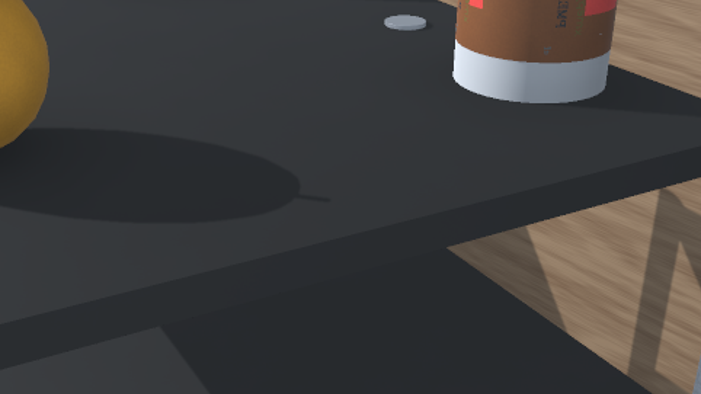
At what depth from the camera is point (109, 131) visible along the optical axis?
322mm

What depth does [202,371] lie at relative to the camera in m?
0.422

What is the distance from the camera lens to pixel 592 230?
2.976 ft

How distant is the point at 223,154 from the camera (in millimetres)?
305

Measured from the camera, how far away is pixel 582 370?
42.8 cm

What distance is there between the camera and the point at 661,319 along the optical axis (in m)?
0.873

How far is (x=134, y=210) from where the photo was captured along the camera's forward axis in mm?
268

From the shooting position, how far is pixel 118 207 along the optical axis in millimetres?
270
